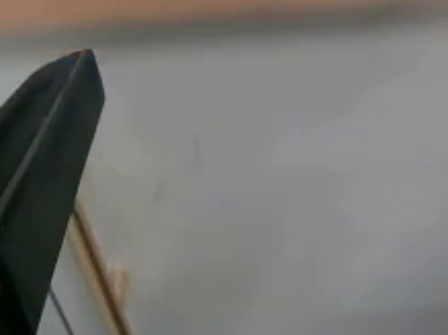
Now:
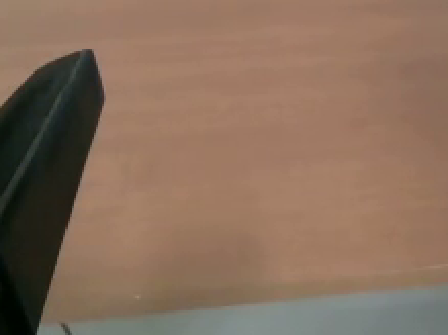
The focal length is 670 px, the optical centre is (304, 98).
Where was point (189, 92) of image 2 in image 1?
out of view
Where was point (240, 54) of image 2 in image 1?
out of view
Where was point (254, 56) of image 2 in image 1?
out of view
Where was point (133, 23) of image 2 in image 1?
out of view
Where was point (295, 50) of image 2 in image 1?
out of view
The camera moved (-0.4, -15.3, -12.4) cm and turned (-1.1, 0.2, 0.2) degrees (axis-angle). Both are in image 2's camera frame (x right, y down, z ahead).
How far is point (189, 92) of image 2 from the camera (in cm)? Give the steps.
Match in image 1: out of view, so can't triangulate
Estimated depth ≈ 47.3 cm
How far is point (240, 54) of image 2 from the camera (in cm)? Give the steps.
Match in image 1: out of view, so can't triangulate
Estimated depth ≈ 50.7 cm
